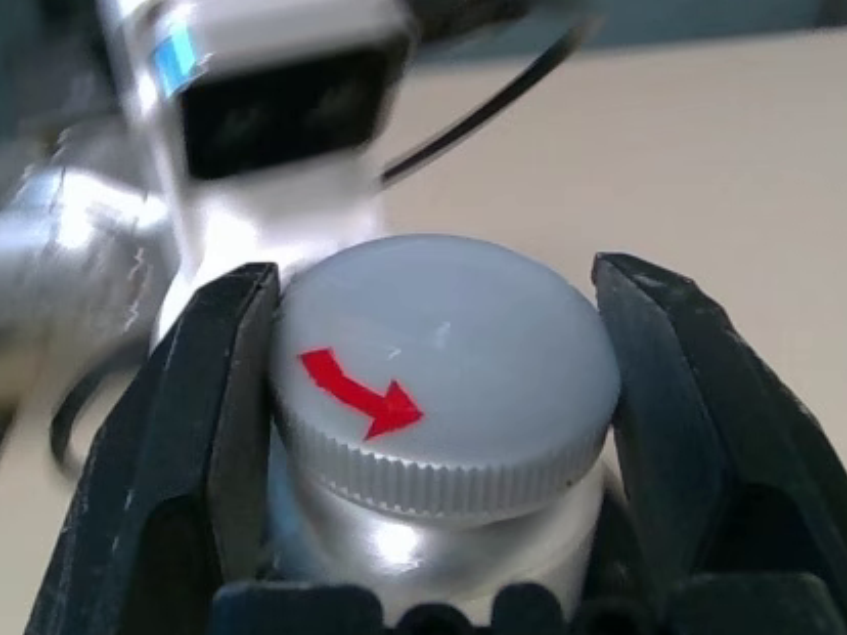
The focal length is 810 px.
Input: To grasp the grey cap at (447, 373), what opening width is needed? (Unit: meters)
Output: 0.047m, roughly.
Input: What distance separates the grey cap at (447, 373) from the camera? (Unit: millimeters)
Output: The depth is 110mm.
